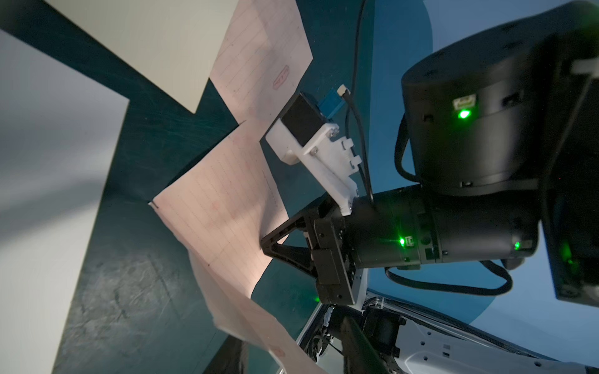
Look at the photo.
<question>how much further back is the spot at x=262, y=356 compared to the spot at x=103, y=106
Round it.</question>
<answer>around 6 inches</answer>
<question>how much further back is the spot at x=256, y=126 compared to the spot at x=184, y=150
Round it.</question>
<answer>around 2 inches</answer>
<question>how much further back is the spot at x=436, y=350 compared to the spot at x=467, y=84
Round it.</question>
<answer>around 9 inches</answer>
<question>How far from the camera would you say the spot at x=180, y=111 is? Round it.</question>
<answer>around 5 inches</answer>
<question>How far apart are the spot at x=262, y=356 and the spot at x=256, y=126 in real space, point to point? Round it.</question>
<answer>around 10 inches</answer>
<question>What distance separates the spot at x=180, y=111 from the spot at x=436, y=350? Round it.</question>
<answer>around 17 inches</answer>
